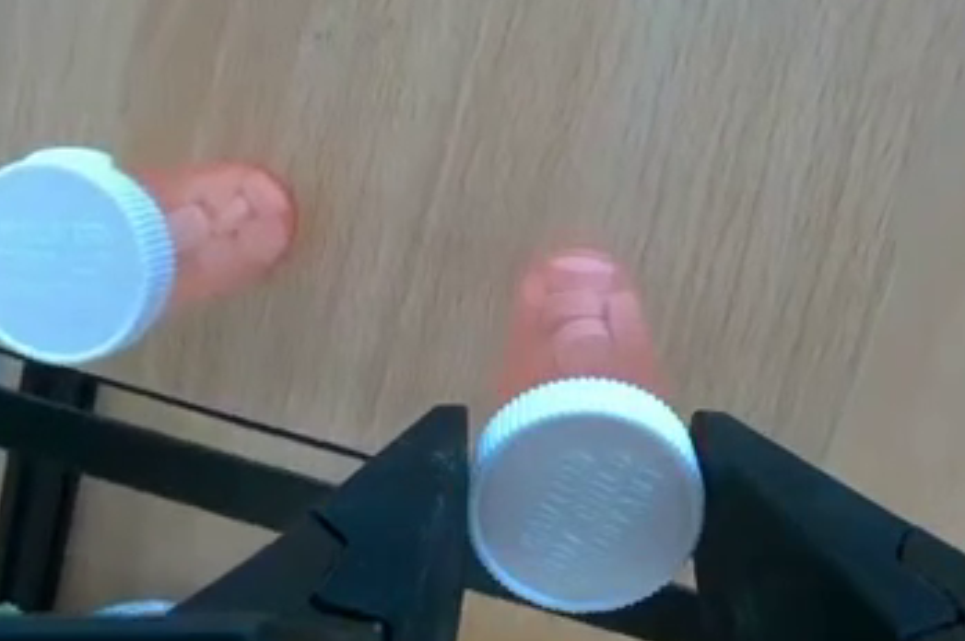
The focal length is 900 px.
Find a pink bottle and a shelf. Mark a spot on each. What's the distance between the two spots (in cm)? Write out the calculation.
Pink bottle: pixel (579, 390), depth ≈ 9.5 cm
Shelf: pixel (775, 98), depth ≈ 15.9 cm
Offset across the image ≈ 6.1 cm
Depth offset = 15.9 − 9.5 = 6.4 cm
Distance = √(offset across the image² + depth offset²) = √(6.1² + 6.4²) = 8.8 cm
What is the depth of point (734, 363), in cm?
16.7
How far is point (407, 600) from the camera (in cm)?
6.1
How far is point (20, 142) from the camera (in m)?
0.169
